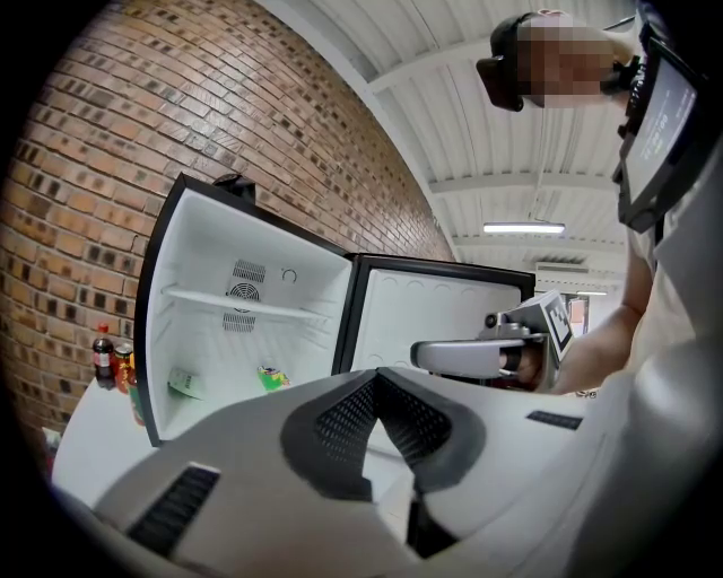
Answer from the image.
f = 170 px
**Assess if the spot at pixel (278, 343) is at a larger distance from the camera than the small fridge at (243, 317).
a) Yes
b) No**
a

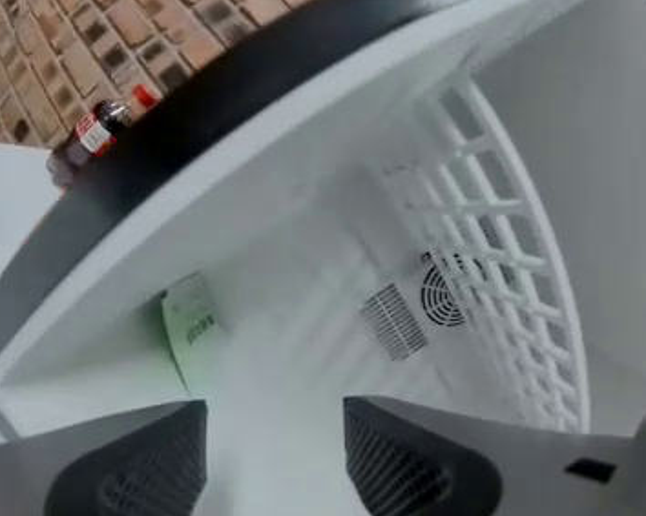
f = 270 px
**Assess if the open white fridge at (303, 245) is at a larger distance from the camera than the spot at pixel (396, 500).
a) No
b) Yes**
b

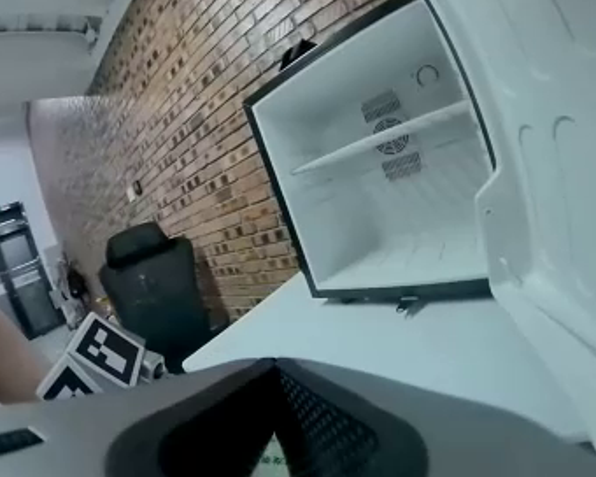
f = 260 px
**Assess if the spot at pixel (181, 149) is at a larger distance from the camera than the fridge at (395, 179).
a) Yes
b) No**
a

